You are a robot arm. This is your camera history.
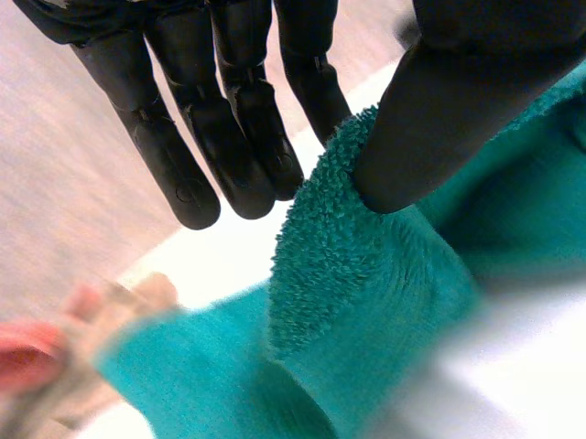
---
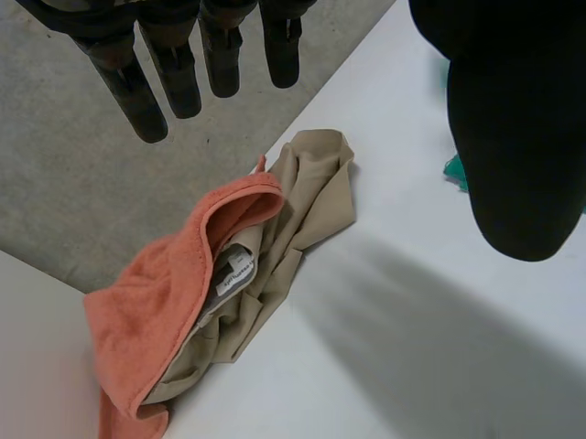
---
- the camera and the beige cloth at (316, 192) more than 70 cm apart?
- nope
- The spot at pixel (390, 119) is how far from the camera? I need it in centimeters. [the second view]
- 42.2 cm
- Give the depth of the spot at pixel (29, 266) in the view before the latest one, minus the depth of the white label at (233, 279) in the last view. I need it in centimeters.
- 24.7 cm
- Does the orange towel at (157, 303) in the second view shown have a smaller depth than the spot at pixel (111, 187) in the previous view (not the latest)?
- yep
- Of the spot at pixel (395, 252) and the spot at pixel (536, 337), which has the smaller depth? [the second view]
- the spot at pixel (536, 337)
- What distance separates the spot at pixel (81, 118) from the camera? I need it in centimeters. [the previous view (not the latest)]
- 59.5 cm
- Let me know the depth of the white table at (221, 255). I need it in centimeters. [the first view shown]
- 39.0 cm
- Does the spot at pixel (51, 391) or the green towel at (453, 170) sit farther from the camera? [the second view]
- the spot at pixel (51, 391)
